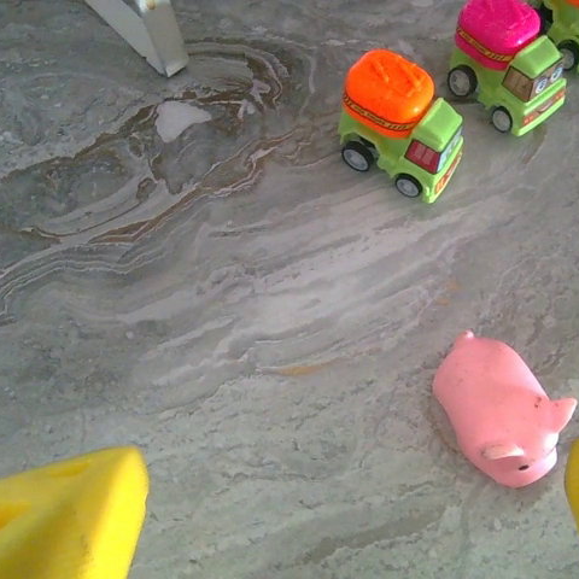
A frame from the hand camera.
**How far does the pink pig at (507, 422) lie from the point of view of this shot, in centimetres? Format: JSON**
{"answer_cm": 13.7}

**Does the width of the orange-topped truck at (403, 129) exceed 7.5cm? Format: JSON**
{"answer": false}

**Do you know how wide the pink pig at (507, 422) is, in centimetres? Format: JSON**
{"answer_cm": 4.4}

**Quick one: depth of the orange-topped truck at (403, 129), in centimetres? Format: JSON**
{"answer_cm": 16.4}

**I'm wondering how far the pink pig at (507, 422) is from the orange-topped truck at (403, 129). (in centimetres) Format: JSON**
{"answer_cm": 10.2}

